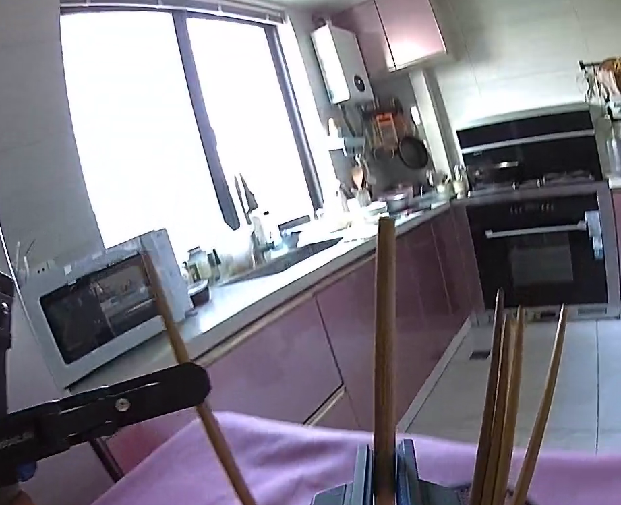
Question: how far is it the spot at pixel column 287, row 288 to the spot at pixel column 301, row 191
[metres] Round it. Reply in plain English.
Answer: The distance of the spot at pixel column 287, row 288 from the spot at pixel column 301, row 191 is about 1.4 metres.

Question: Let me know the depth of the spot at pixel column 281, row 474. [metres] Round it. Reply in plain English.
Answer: From the lens, the spot at pixel column 281, row 474 is about 0.4 metres away.

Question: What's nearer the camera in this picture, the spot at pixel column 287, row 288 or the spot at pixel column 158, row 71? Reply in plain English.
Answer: Of the spot at pixel column 287, row 288 and the spot at pixel column 158, row 71, the one in front from the camera's view is the spot at pixel column 287, row 288.

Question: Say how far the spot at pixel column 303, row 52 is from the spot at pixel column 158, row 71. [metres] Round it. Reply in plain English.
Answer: The estimated distance from the spot at pixel column 158, row 71 to the spot at pixel column 303, row 52 is 1.0 metres.

